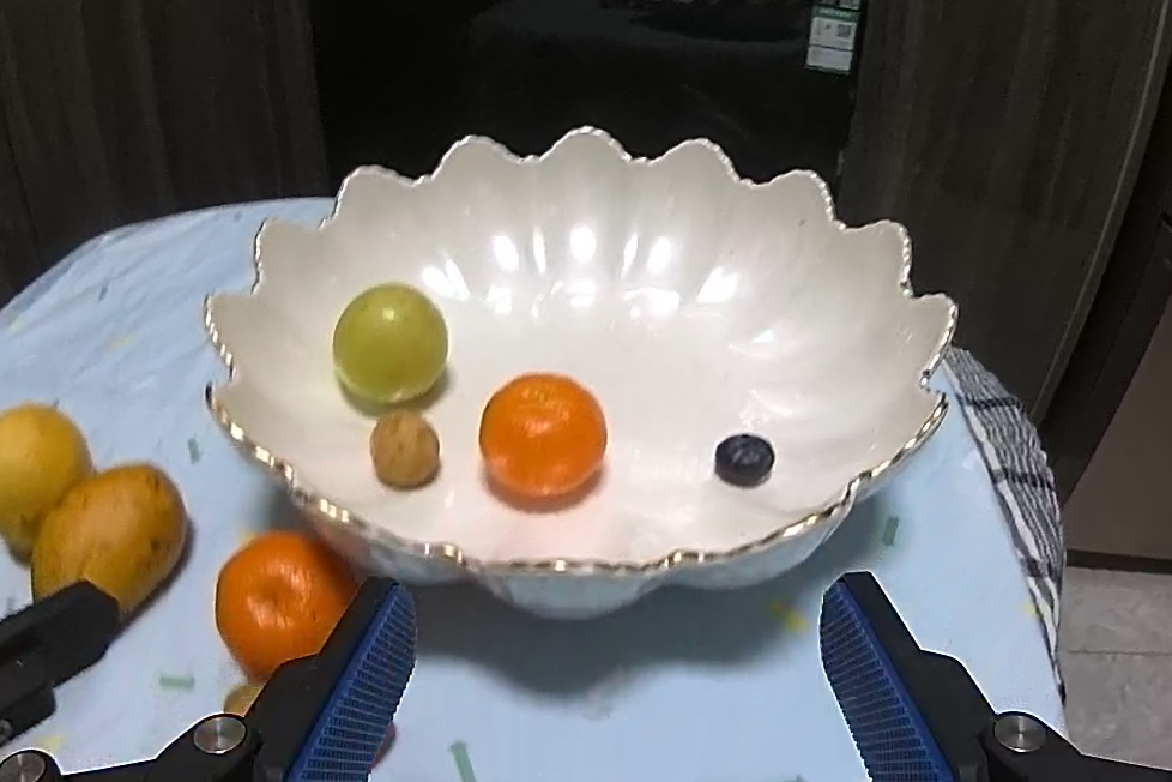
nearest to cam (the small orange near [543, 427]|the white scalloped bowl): the small orange
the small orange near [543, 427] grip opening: 0.044 m
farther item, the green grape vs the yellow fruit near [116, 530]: the green grape
